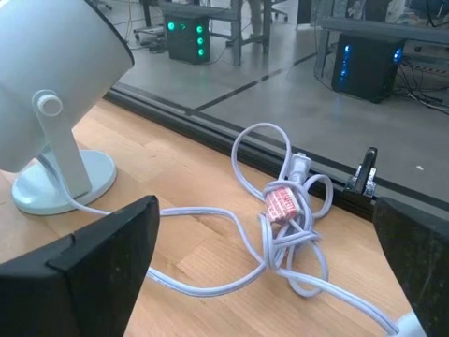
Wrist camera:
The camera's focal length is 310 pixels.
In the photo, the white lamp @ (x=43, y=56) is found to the left of the gripper.
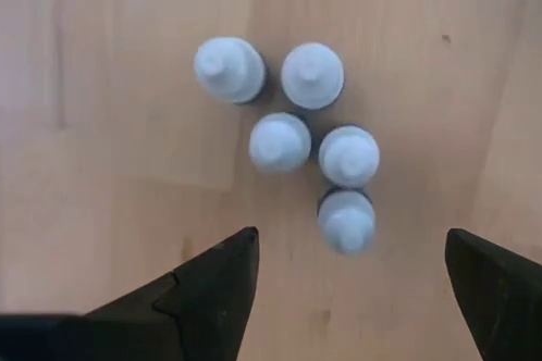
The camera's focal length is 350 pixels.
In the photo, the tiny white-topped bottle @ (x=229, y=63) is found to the left of the gripper.
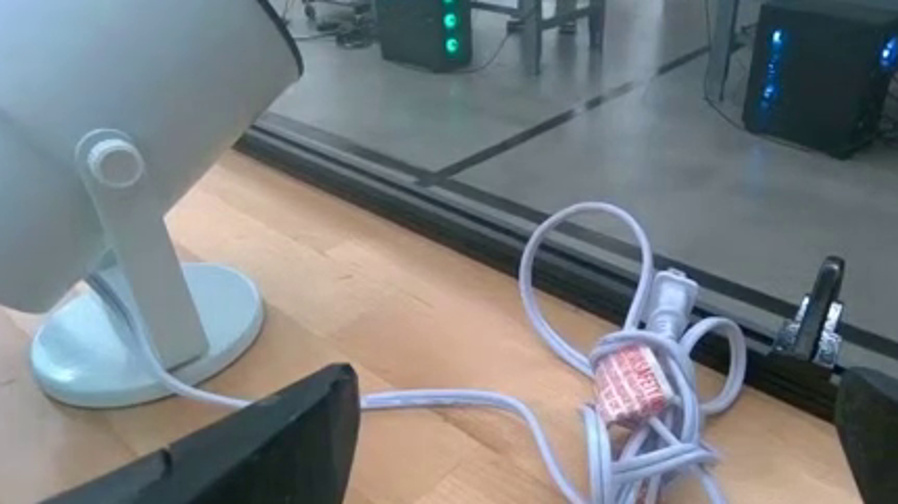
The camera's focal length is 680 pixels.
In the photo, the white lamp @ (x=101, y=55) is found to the left of the gripper.
